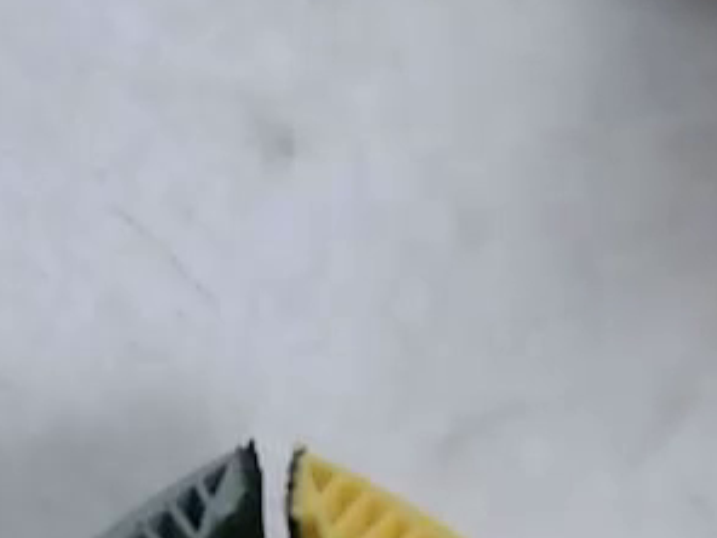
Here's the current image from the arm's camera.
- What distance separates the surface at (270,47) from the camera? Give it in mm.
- ~160 mm
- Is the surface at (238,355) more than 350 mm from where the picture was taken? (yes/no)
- no
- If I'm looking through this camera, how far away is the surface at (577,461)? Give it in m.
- ~0.149 m
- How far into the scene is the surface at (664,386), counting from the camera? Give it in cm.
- ~15.1 cm
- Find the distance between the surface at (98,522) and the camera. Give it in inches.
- ~5.8 in
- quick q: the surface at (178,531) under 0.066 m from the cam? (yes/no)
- no
